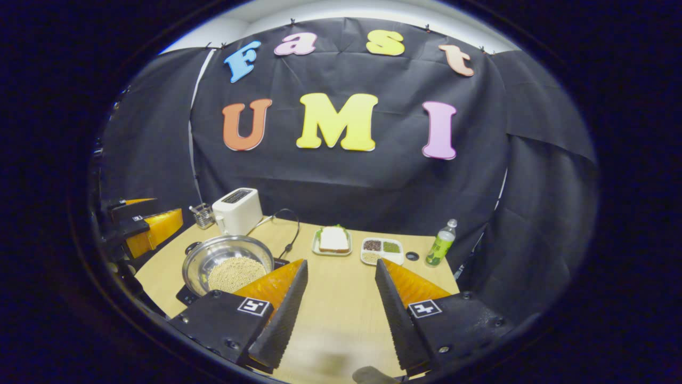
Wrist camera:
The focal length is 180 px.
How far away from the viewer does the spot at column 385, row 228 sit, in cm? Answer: Depth: 86.6 centimeters.
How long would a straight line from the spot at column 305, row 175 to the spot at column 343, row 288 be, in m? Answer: Roughly 0.582 meters in a straight line.
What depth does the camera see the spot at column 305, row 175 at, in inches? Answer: Maybe 31.3 inches.
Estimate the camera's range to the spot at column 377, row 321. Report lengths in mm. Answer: Depth: 325 millimeters.
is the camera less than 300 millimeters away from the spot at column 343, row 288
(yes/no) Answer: no
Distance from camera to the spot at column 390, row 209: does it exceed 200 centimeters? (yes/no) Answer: no
